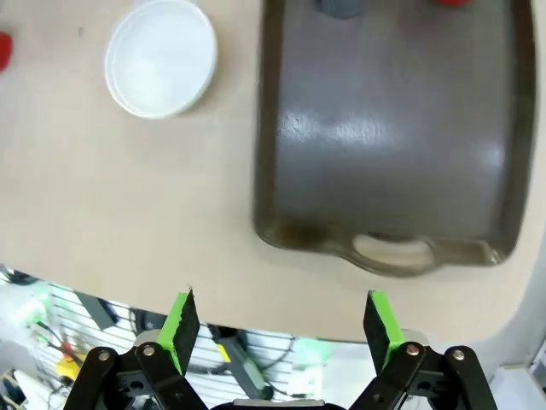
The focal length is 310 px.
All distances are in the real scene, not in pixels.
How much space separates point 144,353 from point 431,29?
0.335 metres

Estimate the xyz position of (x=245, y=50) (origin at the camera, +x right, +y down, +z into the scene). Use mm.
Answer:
(-28, -156, 274)

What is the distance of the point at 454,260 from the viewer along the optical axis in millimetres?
282

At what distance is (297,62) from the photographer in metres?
0.268

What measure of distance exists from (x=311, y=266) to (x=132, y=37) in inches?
12.01

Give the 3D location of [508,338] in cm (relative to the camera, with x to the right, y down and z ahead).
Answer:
(138.4, 74.8, 133.4)

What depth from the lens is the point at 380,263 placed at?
0.289 m

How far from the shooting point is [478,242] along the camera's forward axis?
0.293 meters

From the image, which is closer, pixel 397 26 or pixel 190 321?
pixel 190 321

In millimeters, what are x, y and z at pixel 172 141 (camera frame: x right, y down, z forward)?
(-106, -74, 309)

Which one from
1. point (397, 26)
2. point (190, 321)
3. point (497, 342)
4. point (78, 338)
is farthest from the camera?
point (497, 342)

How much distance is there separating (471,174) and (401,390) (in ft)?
0.904

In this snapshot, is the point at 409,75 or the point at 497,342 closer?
the point at 409,75

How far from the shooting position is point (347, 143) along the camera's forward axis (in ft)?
0.934

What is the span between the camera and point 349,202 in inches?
11.87

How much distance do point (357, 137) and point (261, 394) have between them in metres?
0.499

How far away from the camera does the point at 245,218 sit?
0.323 metres

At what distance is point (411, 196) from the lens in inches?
11.45

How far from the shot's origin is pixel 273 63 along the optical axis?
26.1 centimetres

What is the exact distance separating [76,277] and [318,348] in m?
0.426

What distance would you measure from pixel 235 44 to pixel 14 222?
1.432ft

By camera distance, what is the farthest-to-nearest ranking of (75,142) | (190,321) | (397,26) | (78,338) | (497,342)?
(497,342), (78,338), (75,142), (397,26), (190,321)

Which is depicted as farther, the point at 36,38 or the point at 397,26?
the point at 36,38
